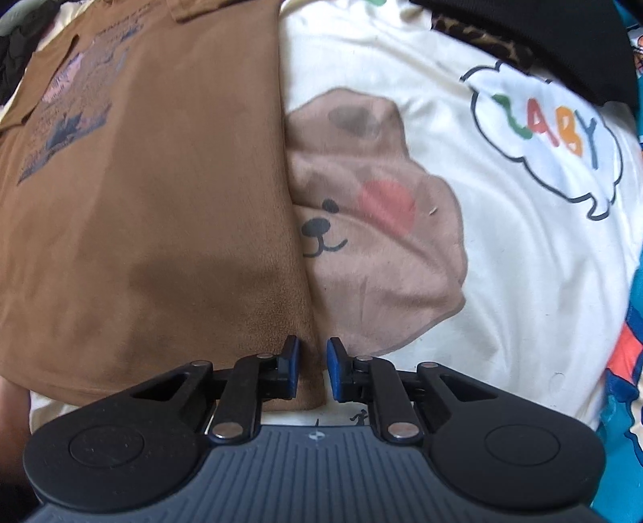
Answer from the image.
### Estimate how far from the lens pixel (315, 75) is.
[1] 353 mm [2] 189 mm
[2] 189 mm

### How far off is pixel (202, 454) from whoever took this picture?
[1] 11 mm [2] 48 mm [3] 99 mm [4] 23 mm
[2] 48 mm

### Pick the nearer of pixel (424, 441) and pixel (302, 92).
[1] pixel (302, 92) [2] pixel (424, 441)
[2] pixel (424, 441)

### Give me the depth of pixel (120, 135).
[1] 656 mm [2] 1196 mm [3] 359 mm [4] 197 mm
[4] 197 mm

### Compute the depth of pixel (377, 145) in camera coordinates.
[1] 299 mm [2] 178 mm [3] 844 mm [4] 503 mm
[2] 178 mm

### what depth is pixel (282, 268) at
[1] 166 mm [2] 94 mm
[1] 166 mm

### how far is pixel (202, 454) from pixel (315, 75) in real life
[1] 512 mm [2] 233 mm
[2] 233 mm

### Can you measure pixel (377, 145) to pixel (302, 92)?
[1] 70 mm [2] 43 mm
[1] 70 mm

